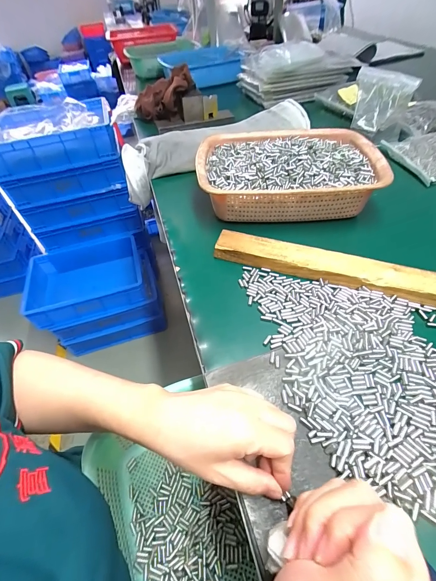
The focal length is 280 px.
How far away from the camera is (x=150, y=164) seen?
57.1 cm

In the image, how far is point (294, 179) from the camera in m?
0.44

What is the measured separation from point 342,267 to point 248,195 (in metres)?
0.17

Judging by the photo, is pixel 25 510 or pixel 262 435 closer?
pixel 25 510

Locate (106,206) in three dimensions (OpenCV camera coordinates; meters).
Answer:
(-0.421, -0.318, 1.074)

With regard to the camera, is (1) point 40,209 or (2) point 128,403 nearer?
(2) point 128,403

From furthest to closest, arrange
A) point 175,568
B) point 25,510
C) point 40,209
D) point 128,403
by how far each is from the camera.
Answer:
point 40,209, point 175,568, point 128,403, point 25,510

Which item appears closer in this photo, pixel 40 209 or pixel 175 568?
pixel 175 568

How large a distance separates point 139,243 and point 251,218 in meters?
0.90

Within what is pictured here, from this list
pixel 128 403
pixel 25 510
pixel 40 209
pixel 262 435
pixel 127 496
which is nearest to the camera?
pixel 25 510

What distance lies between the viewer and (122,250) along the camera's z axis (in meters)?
1.19

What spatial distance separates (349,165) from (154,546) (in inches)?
23.07

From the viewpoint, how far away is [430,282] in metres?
0.34

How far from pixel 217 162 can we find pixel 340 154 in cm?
20.9

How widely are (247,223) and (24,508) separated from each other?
0.42 m

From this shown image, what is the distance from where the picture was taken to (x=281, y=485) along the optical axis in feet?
0.73

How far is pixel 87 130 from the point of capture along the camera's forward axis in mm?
896

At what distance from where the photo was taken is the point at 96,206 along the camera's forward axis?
1066 millimetres

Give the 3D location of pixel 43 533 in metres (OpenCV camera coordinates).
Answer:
(-0.095, 0.132, 0.155)

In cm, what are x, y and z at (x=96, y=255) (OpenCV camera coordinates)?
(-50.4, -14.8, 118.6)

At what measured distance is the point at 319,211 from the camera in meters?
0.44

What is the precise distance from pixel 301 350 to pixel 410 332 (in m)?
0.12

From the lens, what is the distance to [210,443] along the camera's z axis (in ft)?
0.69
